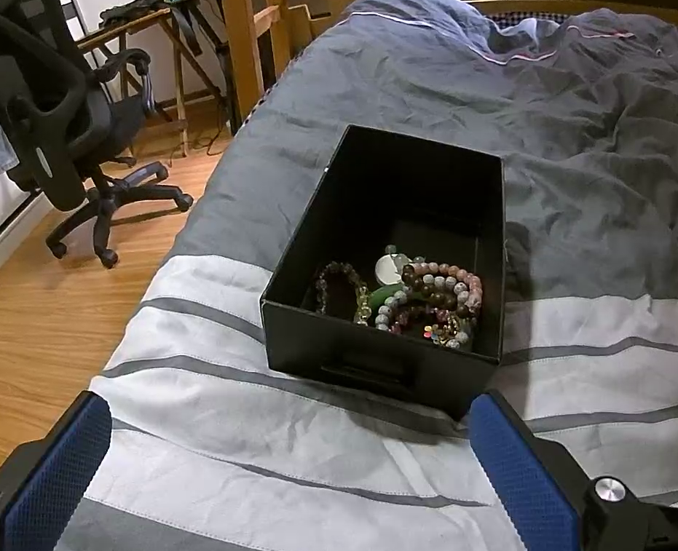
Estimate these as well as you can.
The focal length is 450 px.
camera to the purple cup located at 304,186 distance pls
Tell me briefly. I can't find the purple cup in this picture.
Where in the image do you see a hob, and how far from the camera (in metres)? I don't see any hob in this image.
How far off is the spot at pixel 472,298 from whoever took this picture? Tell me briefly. The camera is separated from the spot at pixel 472,298 by 0.264 metres.
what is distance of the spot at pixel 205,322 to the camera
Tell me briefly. The depth of the spot at pixel 205,322 is 0.264 metres.
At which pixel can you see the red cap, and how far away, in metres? I don't see the red cap anywhere in the frame.
